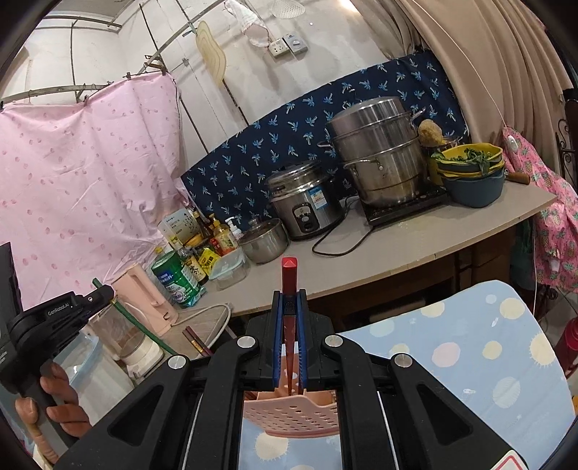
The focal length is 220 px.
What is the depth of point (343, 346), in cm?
7.3
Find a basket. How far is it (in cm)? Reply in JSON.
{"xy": [307, 415], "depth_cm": 20.9}
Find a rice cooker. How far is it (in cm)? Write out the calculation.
Pixel: (303, 199)
Edge pixels: (290, 166), (319, 234)
Size in the image = √((319 - 290)² + (234 - 166)²) = 74 px
True size ≈ 26.3 cm
Distance from the camera = focal length × true size / size in the image = 220 × 26.3 / 74 = 78.2 cm
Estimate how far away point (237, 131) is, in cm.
105.2
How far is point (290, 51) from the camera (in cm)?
80.5
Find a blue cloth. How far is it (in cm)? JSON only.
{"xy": [225, 183], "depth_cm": 110.0}
